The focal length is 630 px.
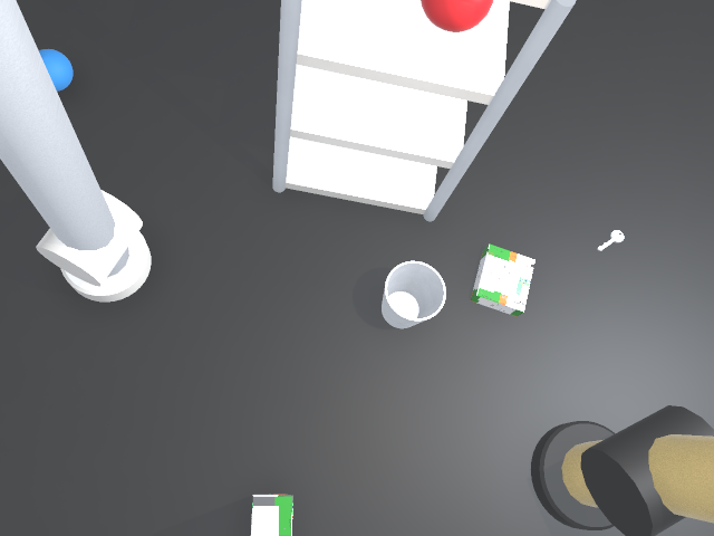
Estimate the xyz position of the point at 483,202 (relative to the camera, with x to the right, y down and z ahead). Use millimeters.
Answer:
(189, -97, 934)

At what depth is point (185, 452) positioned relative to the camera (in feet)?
2.490

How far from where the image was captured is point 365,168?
0.906m

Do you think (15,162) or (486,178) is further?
(486,178)

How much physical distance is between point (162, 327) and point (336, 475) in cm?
28.8

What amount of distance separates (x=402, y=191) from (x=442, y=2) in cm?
33.0

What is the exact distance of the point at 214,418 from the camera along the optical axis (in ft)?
2.549

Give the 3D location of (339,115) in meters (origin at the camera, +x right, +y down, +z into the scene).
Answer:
(-0.021, -0.186, 0.766)

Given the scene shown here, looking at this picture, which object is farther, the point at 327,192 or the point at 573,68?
the point at 573,68

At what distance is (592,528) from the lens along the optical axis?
2.516ft

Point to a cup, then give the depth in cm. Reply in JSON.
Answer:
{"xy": [412, 294], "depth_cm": 86.2}

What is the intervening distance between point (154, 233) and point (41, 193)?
0.973ft

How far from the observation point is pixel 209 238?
853 mm

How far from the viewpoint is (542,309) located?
891 mm

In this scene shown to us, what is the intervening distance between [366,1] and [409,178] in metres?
0.304

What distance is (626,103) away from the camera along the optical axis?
3.400 ft

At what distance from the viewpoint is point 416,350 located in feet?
2.768

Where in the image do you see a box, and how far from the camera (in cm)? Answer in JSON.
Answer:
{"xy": [503, 280], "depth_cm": 86.6}

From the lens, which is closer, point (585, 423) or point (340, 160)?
point (585, 423)
